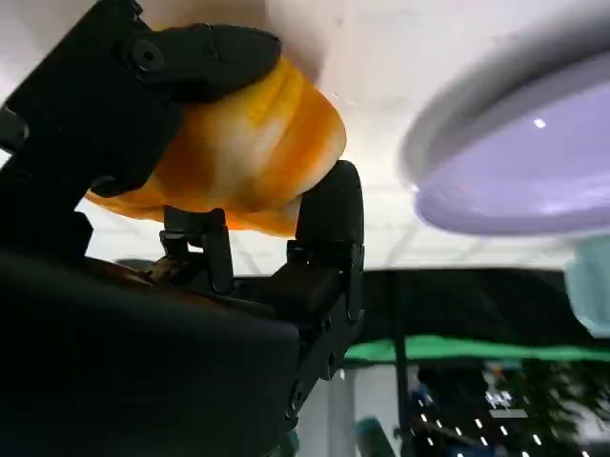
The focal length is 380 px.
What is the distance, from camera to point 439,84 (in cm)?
15.4

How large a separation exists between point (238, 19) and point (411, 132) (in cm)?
10.3

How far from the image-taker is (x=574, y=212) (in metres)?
0.265

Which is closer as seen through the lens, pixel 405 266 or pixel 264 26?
pixel 264 26

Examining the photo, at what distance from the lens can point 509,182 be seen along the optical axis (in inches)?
9.41

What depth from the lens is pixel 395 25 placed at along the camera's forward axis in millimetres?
125

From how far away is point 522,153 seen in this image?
207mm

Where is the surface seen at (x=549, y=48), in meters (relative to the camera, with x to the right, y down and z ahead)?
(0.090, -0.068, 0.136)

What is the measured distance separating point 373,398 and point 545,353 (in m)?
0.550

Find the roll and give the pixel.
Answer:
[239, 151]

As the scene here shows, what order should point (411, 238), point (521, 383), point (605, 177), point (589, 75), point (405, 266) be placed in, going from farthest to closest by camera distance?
point (521, 383) → point (405, 266) → point (411, 238) → point (605, 177) → point (589, 75)

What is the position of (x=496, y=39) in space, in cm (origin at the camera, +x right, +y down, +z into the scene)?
(6.8, -6.9, 13.2)

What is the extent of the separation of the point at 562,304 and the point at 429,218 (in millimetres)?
769

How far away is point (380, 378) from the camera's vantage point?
3.999ft

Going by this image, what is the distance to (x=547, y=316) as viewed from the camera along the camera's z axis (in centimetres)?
80.6

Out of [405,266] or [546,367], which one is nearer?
[405,266]

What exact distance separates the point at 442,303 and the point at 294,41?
773mm

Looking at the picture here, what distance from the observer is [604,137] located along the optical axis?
7.57 inches
